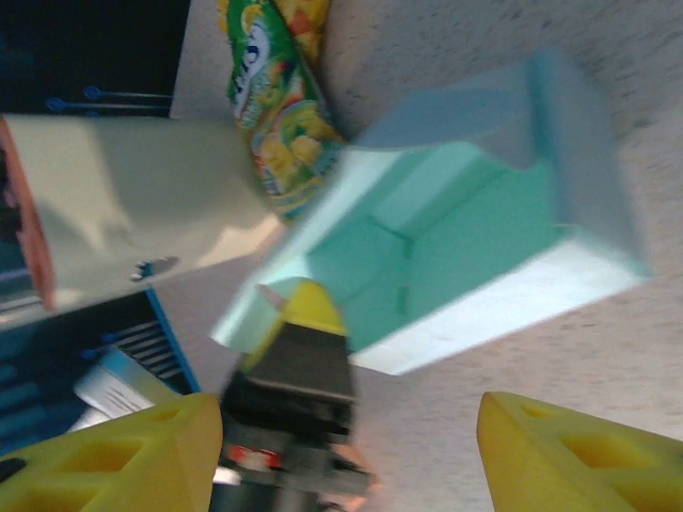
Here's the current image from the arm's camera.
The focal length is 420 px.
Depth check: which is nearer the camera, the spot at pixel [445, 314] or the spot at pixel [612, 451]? The spot at pixel [612, 451]
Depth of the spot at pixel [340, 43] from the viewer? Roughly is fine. 307 mm
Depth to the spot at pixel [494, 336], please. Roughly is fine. 174 mm
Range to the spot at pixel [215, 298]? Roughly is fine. 587 mm
